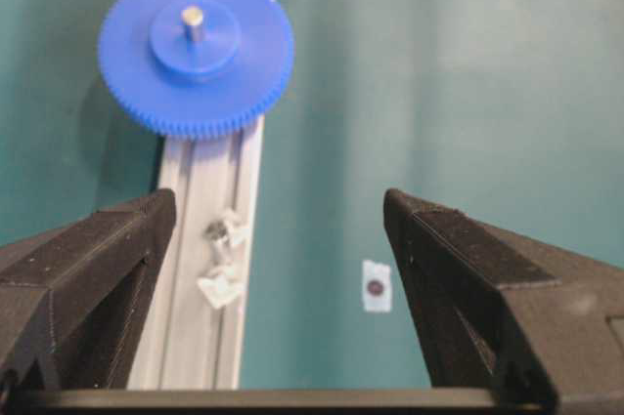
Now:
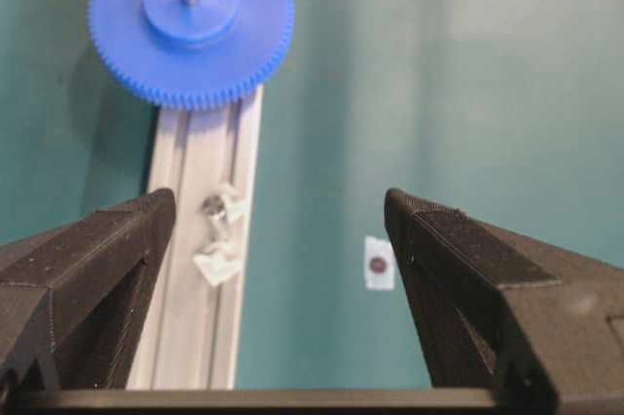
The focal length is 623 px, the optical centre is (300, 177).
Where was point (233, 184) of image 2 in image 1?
[235, 210]
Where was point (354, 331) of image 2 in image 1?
[353, 352]
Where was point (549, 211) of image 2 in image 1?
[539, 235]
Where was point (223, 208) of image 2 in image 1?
[226, 233]
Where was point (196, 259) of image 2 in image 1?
[199, 282]
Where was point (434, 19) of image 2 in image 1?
[427, 52]
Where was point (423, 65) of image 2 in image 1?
[416, 96]
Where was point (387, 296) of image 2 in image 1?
[385, 317]
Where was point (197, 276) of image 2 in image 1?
[200, 299]
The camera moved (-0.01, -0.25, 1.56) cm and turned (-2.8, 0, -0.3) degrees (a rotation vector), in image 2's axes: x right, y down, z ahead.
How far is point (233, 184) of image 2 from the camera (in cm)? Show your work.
Match in image 1: (235, 210)
Lens distortion: small
Corrected for the turn = (235, 210) rotated by (2.8, 0, 0.3) degrees = (235, 179)
Disparity in y = 179 - 184 = -5 px, too small to triangulate
Depth: about 36.8 cm
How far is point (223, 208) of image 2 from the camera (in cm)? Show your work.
Match in image 1: (226, 233)
Lens distortion: small
Corrected for the turn = (226, 233) rotated by (2.8, 0, 0.3) degrees = (226, 202)
Disparity in y = 202 - 208 = -6 px, too small to triangulate
Depth: about 34.4 cm
